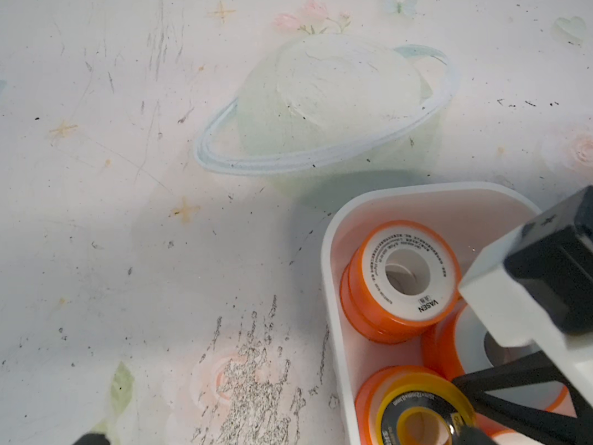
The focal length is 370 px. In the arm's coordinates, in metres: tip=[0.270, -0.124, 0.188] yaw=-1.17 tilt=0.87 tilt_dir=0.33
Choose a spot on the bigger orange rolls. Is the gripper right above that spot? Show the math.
Bigger orange rolls: pixel (398, 283)
Going straight down, the gripper lands at: (258, 406)
Error right in the image ≈ 0.100 m
Error up in the image ≈ 0.077 m
Image right, in the arm's axes = (cos(yaw), sin(yaw)) = (cos(-1.17), sin(-1.17)) = (0.390, -0.921)
Image up, in the arm's axes = (-sin(yaw), cos(yaw)) = (0.921, 0.390)
Move = error right × image right + error up × image up = 0.100 × (0.390, -0.921) + 0.077 × (0.921, 0.390) = (0.110, -0.062) m
New position = tip + move = (0.270, -0.124) + (0.110, -0.062) = (0.380, -0.186) m
Distance to move = √(0.110² + (-0.062)²) = 0.126 m
Lined up (within 0.02 m)? 0.126 ≥ 0.02, so no
